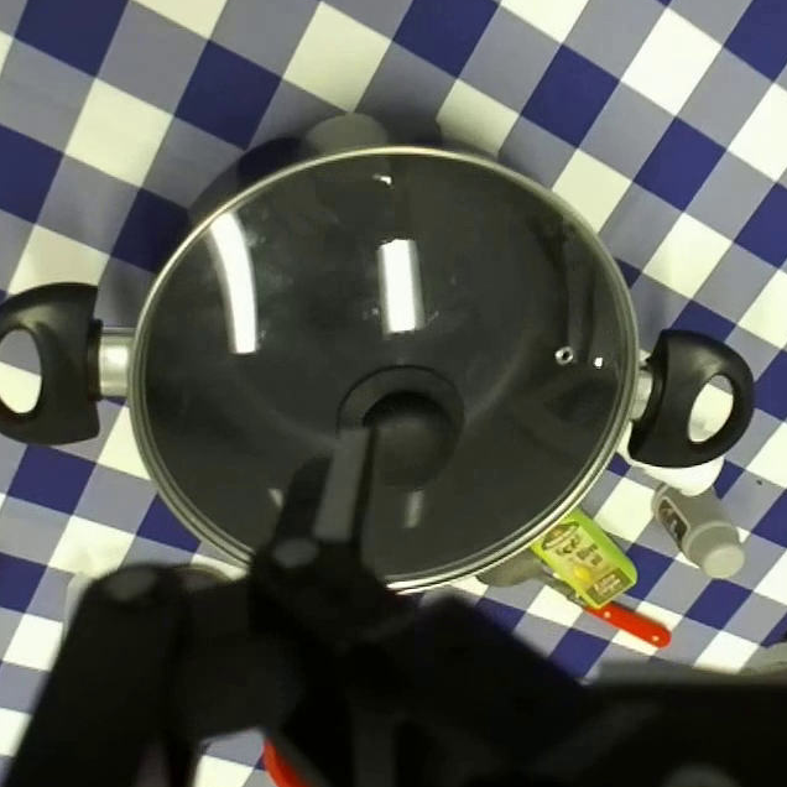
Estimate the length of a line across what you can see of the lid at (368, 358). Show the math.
Real size ~ 23.9 cm
Edge pixels: (142, 315), (628, 408)
Size in the image = sqrt((628 - 142)**2 + (408 - 315)**2) = 495 px
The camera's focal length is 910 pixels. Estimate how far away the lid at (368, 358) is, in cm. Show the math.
Depth = focal length * real size / size in the image = 910 * 23.9 / 495 = 43.9 cm
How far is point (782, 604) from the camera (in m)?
0.719
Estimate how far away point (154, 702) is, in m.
0.090
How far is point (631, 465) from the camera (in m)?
0.597
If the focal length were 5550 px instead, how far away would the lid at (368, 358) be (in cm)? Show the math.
Depth = focal length * real size / size in the image = 5550 * 23.9 / 495 = 268.0 cm
